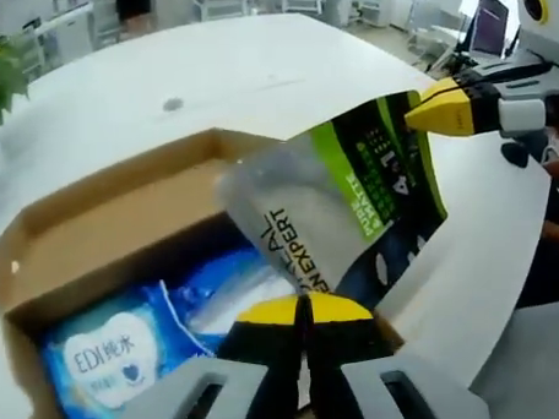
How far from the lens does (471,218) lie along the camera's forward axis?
307mm

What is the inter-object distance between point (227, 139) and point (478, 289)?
0.362 metres

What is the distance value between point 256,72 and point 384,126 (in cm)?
44.0

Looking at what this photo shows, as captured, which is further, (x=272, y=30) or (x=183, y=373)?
(x=272, y=30)

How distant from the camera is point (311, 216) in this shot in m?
0.135

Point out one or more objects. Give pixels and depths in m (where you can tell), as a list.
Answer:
- blue wipes pack (112, 353)
- open brown cardboard shoe box (87, 224): 0.240 m

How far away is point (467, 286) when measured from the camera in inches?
9.72

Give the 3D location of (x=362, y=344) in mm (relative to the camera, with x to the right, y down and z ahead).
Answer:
(23, 41, 67)

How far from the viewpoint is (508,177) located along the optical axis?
36.9 centimetres

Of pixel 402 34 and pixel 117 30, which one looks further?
pixel 402 34

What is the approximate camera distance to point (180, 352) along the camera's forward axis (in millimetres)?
167

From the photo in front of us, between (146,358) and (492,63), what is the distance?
1.163ft

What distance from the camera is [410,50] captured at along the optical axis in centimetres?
194.9

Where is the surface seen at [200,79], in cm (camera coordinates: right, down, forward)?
(-17.4, -26.9, 48.1)

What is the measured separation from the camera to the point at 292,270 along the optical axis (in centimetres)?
12.9

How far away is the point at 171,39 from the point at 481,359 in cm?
102.0

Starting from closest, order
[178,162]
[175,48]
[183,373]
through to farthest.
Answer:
[183,373]
[178,162]
[175,48]

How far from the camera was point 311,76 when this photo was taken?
51.4 cm
